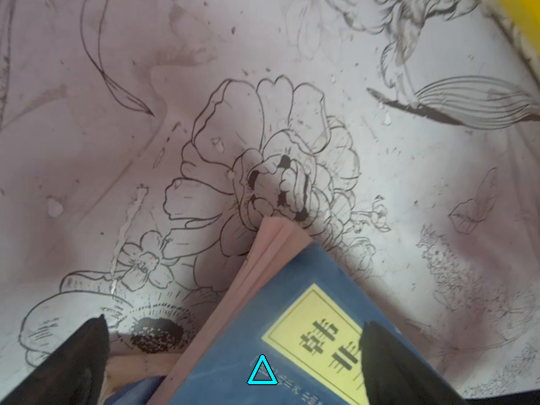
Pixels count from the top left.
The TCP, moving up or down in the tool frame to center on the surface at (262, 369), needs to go 3.8 cm down.
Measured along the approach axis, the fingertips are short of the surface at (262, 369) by 1.5 cm.
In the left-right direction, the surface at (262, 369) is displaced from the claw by 1.3 cm to the right.
